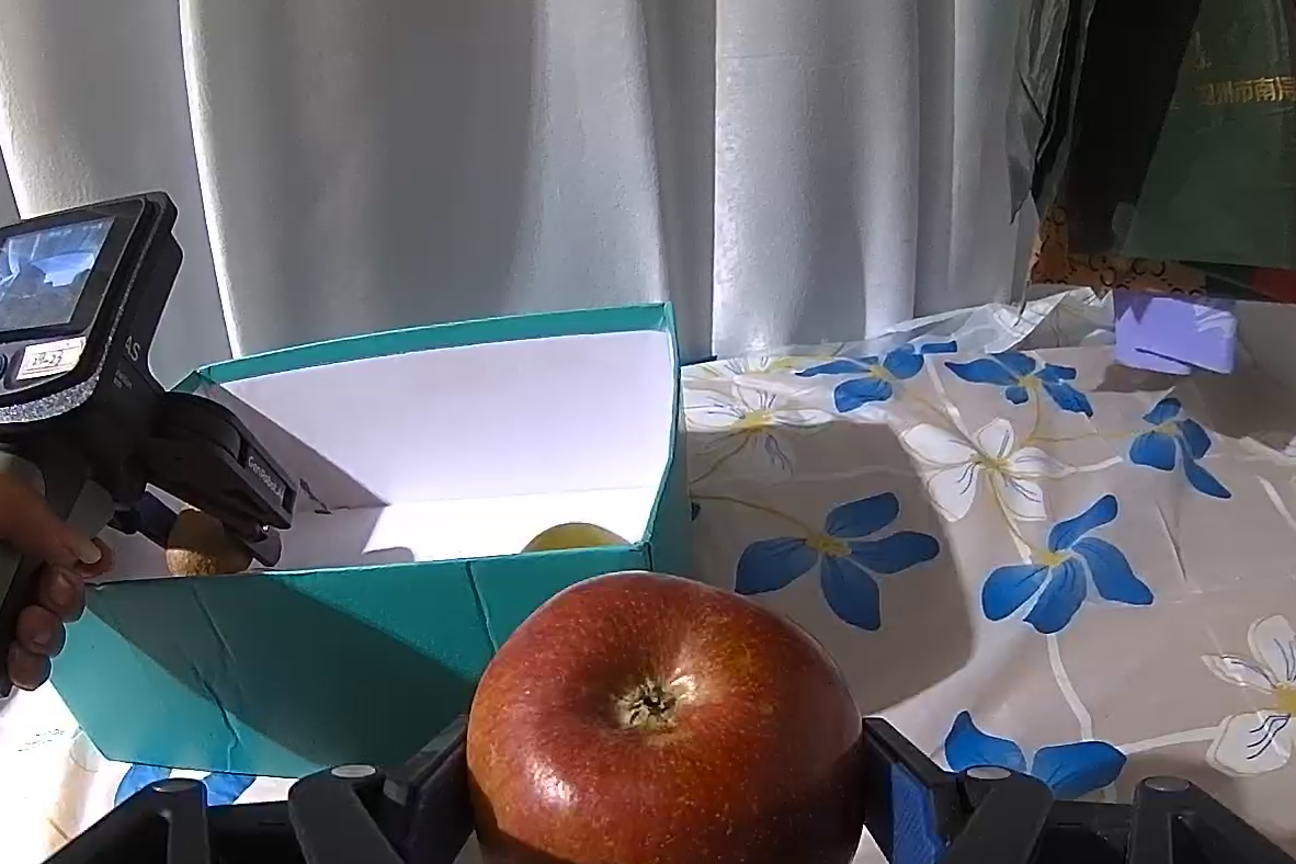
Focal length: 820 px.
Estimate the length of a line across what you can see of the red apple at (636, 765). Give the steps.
True span ≈ 5.7 cm
Edges: (466, 765), (866, 765)
Span in pixels = 866 - 466 = 400 px
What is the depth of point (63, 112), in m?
0.36
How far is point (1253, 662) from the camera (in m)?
0.30
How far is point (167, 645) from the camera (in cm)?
26.2
